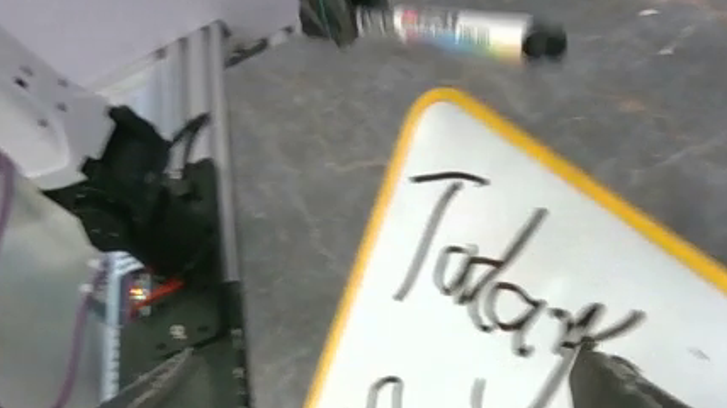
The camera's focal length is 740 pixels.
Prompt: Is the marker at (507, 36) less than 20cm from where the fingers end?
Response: yes

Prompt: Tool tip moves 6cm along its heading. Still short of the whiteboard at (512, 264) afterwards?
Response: yes

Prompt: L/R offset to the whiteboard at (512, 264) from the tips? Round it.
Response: right 5cm

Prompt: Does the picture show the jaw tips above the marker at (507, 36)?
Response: no

